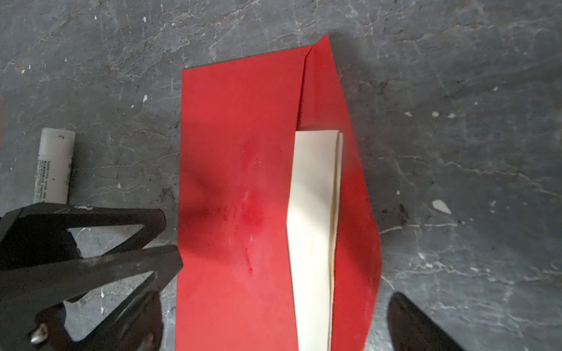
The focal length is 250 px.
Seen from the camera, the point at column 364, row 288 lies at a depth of 15 centimetres.
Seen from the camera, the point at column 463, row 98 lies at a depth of 13 centimetres.
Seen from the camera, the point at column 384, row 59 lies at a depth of 15 centimetres.
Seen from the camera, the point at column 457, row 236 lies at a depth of 14 centimetres.
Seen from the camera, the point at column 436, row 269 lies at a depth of 14 centimetres.
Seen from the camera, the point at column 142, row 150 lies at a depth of 22 centimetres.
